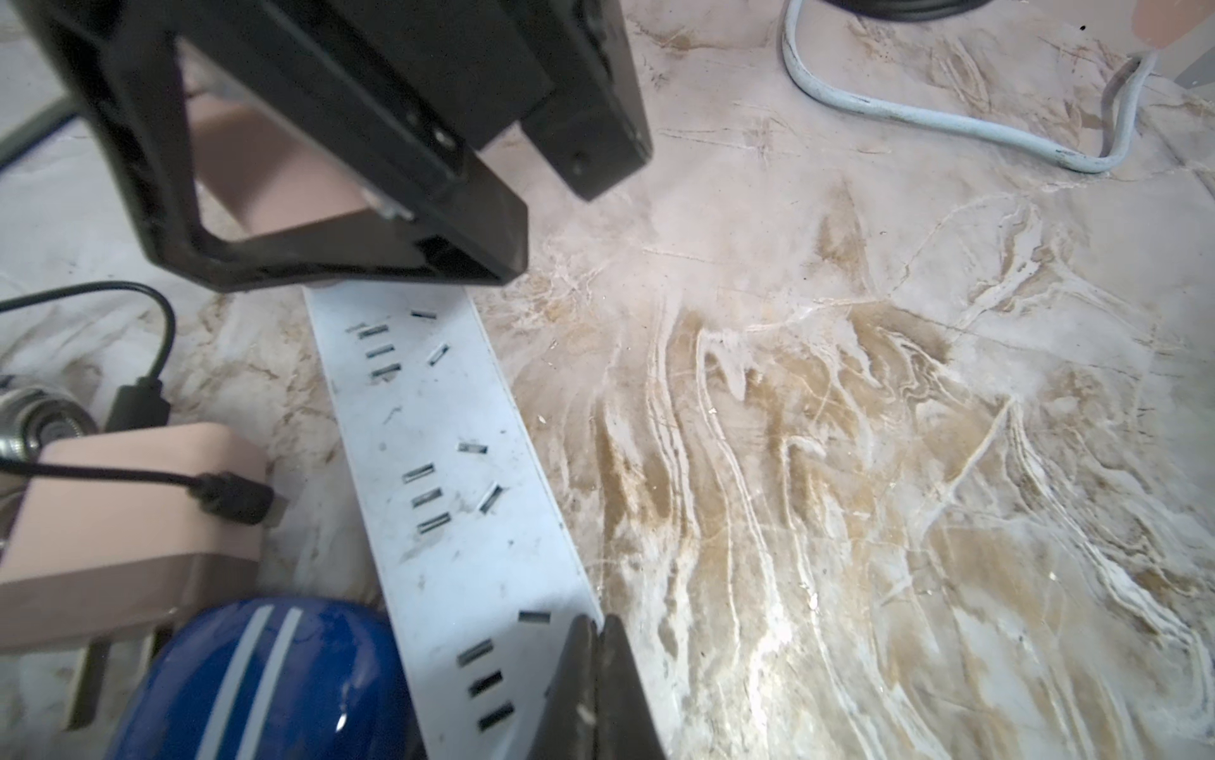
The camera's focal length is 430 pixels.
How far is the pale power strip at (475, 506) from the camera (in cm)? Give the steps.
Real span ~ 4.4 cm
Endpoints: (368, 536), (548, 487)
Apparent span = sqrt((548 - 368)**2 + (536 - 487)**2) = 187 px
Depth = focal length * real span / apparent span = 430 * 4.4 / 187 = 10.1 cm
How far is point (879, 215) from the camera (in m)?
0.21
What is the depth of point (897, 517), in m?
0.15
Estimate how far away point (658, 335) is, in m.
0.16
